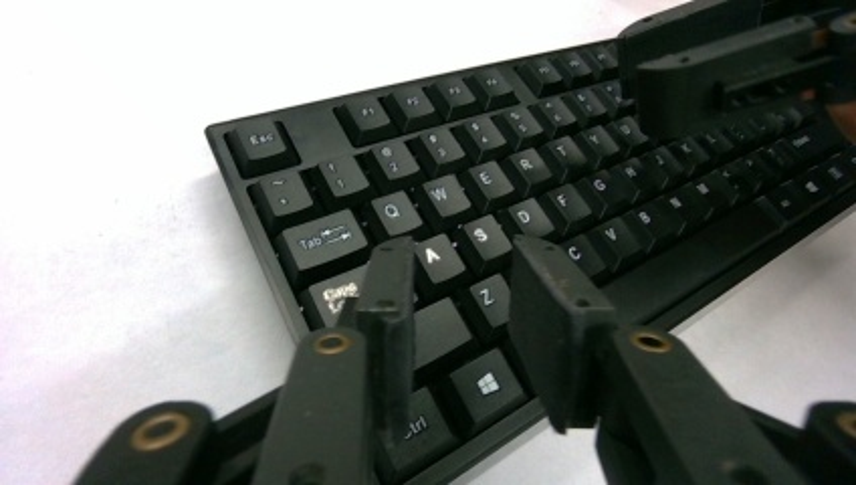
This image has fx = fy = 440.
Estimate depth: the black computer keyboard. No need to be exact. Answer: ~17 cm
